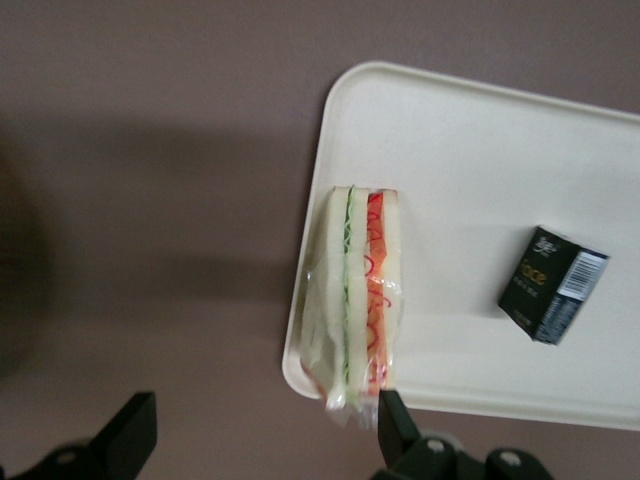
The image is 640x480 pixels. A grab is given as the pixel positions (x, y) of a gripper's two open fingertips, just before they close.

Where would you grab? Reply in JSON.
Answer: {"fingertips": [[303, 291], [413, 311]]}

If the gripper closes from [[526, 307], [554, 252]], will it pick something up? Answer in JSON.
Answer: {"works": false, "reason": "too_narrow"}

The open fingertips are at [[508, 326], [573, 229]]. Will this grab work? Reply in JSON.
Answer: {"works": true}

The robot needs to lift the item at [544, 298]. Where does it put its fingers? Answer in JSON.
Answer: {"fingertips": [[513, 328], [569, 227]]}

